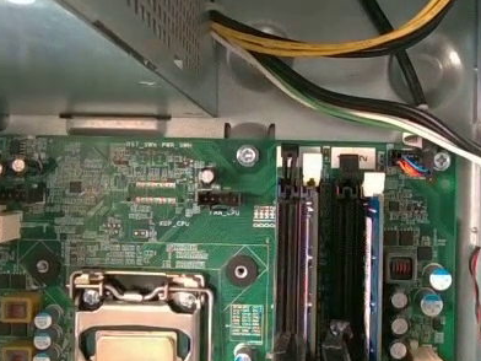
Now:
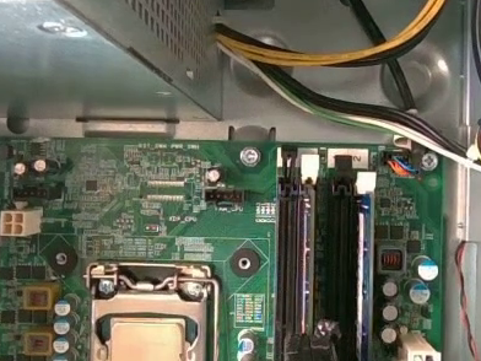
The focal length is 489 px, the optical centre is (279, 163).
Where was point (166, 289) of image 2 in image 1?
[156, 299]
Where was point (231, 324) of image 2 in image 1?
[226, 338]
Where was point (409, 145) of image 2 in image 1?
[419, 143]
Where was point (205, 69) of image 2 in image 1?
[197, 59]
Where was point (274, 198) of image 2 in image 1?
[273, 201]
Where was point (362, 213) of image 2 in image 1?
[369, 217]
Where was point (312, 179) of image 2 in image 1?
[314, 181]
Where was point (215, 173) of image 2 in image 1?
[209, 174]
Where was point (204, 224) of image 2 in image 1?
[197, 229]
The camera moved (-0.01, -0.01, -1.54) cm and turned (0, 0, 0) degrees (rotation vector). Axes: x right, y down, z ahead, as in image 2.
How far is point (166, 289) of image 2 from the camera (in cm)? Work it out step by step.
Match in image 1: (156, 299)
Lens distortion: small
With the camera's turn undone = (156, 299) rotated by (0, 0, 0) degrees = (156, 299)
Shift in x = 156 - 166 = -10 px
Pixels from centre = 156 - 279 = -123 px
Depth = (focal length * move right - pixels from centre * move ahead) / shift = (489 * (-0.01) - (-123) * (-1.54)) / (-10) = (-4.89 - 189.42) / (-10) = -194.31 / (-10) = 19.4 cm
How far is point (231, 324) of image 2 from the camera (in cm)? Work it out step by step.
Match in image 1: (226, 338)
Lens distortion: small
With the camera's turn undone = (226, 338) rotated by (0, 0, 0) degrees = (226, 338)
Shift in y = 338 - 324 = 14 px
Pixels from centre = 338 - 163 = 175 px
Depth = (focal length * move down - pixels from centre * move ahead) / shift = (489 * (-0.01) - 175 * (-1.54)) / 14 = (-4.89 - (-269.5)) / 14 = 264.61 / 14 = 18.9 cm
